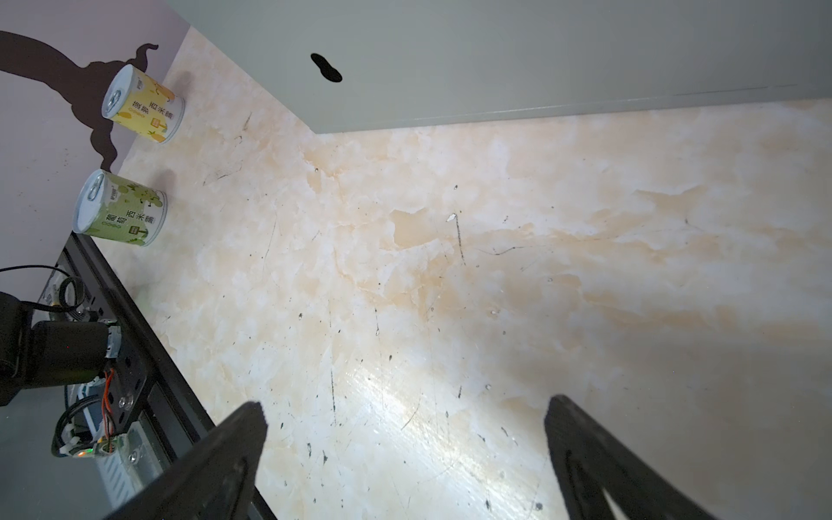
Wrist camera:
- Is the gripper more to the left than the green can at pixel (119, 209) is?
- no
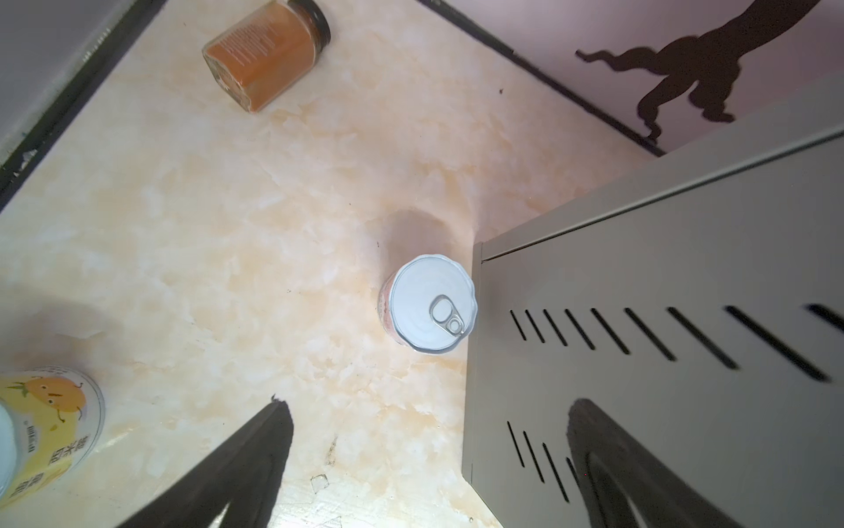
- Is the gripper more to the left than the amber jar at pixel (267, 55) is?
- no
